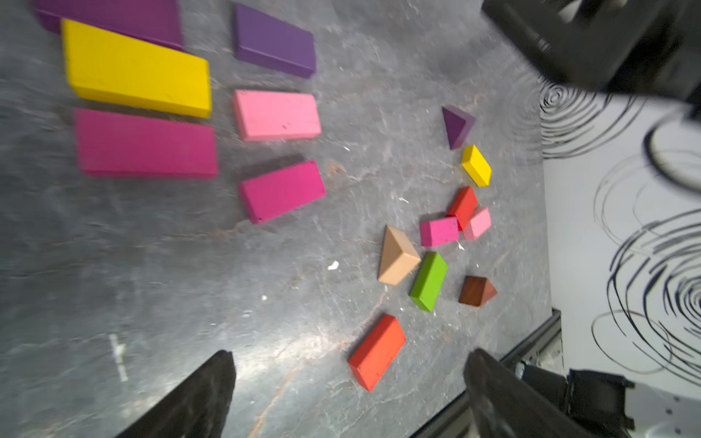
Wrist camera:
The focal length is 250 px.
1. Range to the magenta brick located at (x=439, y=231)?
29.7cm.
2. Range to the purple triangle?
32.8cm.
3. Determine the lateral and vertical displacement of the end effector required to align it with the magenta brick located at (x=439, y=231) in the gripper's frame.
11.1cm right, then 5.6cm down.
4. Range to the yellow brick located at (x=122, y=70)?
12.9cm.
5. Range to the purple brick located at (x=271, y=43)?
17.9cm.
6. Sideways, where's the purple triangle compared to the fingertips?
14.9cm right.
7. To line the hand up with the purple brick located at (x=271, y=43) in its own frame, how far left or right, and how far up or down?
5.6cm left, then 11.6cm up.
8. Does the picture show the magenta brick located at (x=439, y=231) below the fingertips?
No.
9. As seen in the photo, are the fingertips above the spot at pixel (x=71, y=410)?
Yes.
